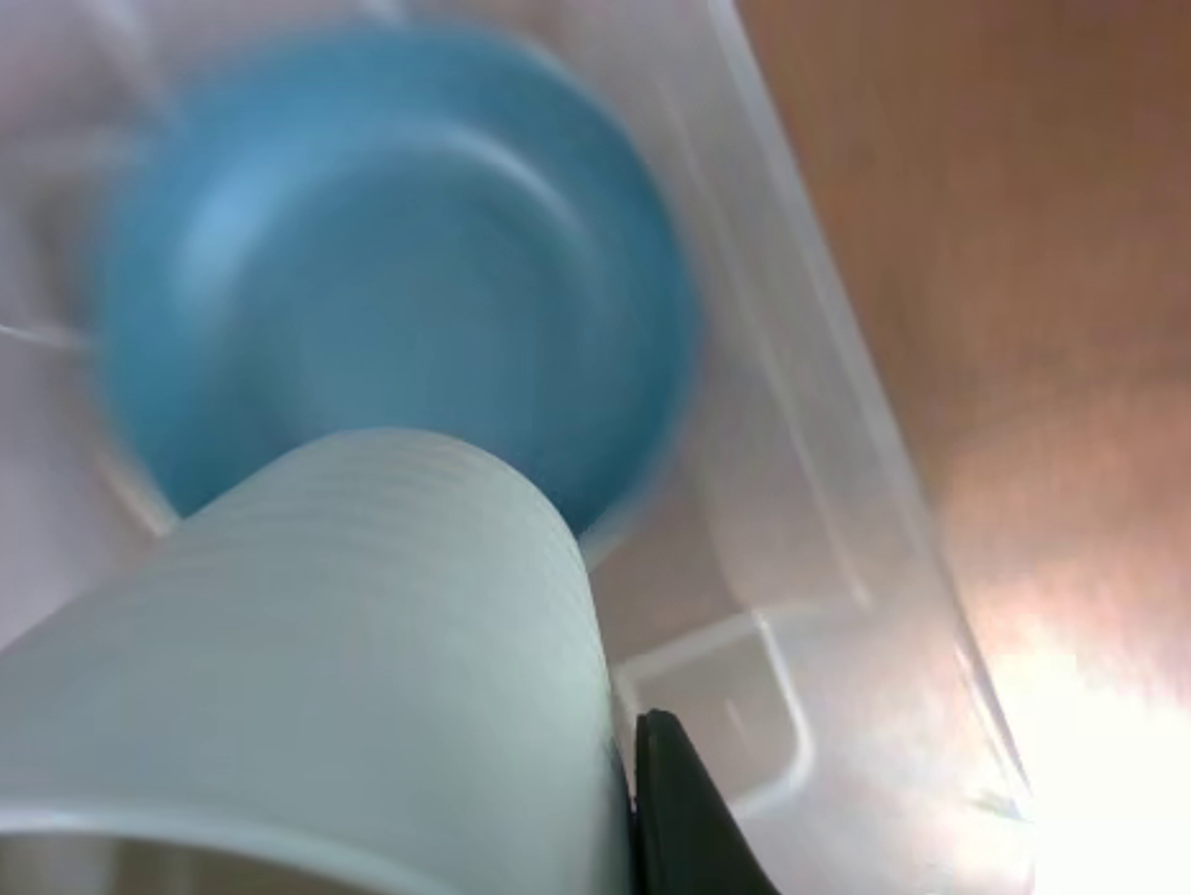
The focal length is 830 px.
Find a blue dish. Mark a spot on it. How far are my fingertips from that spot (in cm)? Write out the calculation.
Where the fingertips would meet: pixel (621, 756), depth ≈ 9.5 cm
Blue dish: pixel (389, 251), depth ≈ 33.4 cm
Ahead = object depth - fingertip depth = 33.4 - 9.5 = 23.9 cm
Right of the fingertips ≈ -9.6 cm
Down from the fingertips ≈ -11.9 cm
Distance = √(ahead² + right² + down²) = √(23.9² + (-9.6)² + (-11.9)²) = 28.4 cm
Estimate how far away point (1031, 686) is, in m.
0.400
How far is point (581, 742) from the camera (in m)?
0.082
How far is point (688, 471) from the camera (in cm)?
38.1
